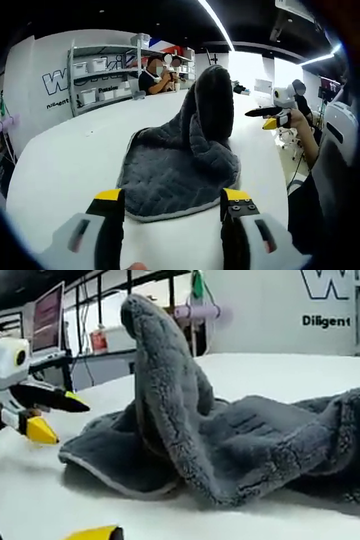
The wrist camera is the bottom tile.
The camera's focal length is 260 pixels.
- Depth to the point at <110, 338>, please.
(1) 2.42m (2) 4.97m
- (1) 2.42m
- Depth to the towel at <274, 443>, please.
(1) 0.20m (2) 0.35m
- (1) 0.20m
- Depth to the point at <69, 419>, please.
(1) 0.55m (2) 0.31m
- (1) 0.55m
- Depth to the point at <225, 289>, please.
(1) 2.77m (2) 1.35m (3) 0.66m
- (1) 2.77m
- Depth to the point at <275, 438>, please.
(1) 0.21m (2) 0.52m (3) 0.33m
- (1) 0.21m
